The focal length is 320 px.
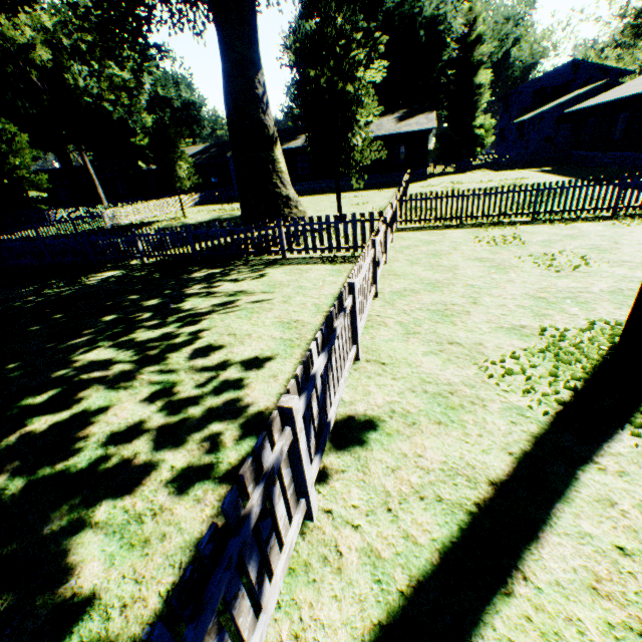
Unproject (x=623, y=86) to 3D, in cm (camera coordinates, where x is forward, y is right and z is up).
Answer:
(2650, 2497, 1934)

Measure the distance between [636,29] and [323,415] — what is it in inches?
4329

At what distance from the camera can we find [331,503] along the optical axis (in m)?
2.95

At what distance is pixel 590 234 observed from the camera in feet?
31.6

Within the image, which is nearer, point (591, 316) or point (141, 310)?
point (591, 316)

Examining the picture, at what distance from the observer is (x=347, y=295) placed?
438 cm

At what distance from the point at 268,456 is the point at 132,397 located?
11.8 ft

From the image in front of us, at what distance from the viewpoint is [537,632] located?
2.03 metres

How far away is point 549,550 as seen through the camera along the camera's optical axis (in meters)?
2.42

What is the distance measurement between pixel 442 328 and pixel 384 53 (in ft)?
142

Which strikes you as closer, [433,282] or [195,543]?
[195,543]

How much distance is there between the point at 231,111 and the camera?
15102mm

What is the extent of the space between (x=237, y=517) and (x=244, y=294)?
6.87 metres

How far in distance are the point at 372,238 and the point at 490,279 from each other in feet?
9.84

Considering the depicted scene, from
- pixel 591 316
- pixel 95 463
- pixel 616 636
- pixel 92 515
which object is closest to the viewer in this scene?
pixel 616 636

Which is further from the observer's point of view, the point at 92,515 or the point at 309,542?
the point at 92,515

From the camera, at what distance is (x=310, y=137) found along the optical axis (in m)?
13.5

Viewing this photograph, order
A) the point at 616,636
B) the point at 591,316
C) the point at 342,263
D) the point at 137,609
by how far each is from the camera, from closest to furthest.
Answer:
the point at 616,636
the point at 137,609
the point at 591,316
the point at 342,263

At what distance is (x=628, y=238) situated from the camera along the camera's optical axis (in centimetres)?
890

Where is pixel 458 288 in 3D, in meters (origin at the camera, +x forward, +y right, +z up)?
(7.05, 3.03, 0.72)

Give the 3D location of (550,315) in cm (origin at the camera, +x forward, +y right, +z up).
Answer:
(557, 397, 10)

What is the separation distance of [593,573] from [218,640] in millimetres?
2534

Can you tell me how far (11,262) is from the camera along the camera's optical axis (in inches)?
580
